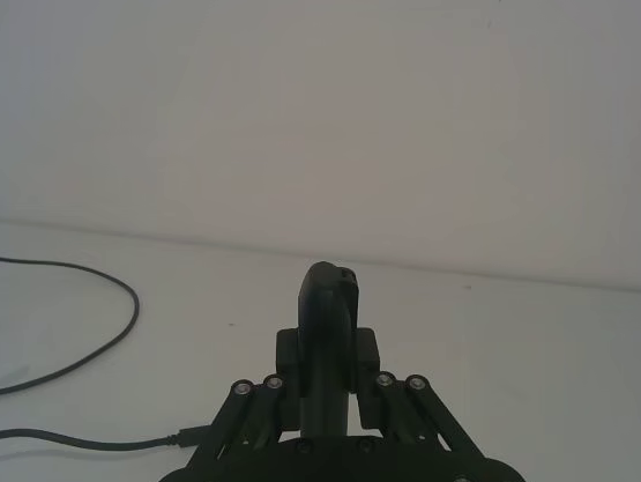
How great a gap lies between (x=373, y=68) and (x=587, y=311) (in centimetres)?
30.9

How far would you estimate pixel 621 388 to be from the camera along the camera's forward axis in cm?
35.0

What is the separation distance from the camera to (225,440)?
121mm

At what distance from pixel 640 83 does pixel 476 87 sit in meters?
0.14

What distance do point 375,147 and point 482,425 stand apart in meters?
0.30

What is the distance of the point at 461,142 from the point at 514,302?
17.1 cm

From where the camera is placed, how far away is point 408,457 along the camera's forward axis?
4.22 inches

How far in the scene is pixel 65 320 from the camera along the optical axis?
40.4 cm

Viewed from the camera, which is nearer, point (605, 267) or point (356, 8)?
point (356, 8)

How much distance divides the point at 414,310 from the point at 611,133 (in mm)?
261

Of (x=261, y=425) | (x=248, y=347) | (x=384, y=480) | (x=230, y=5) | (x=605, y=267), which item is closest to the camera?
(x=384, y=480)

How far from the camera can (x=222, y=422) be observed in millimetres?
127

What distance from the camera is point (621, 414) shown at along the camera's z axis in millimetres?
330

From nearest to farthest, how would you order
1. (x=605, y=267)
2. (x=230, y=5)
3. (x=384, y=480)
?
(x=384, y=480) → (x=230, y=5) → (x=605, y=267)

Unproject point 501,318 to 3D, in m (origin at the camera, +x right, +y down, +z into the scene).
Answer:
(0.165, 0.071, 0.420)

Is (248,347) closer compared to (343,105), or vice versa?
(248,347)

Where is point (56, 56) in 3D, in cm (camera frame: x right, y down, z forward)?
(-29.5, -20.6, 49.4)

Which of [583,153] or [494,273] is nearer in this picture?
[583,153]

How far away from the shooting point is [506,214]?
0.51 m

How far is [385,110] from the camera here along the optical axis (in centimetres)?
47.7

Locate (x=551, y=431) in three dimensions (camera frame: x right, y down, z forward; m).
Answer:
(0.160, 0.132, 0.317)

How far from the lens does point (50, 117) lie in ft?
1.74

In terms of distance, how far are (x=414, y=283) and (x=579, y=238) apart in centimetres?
19.6
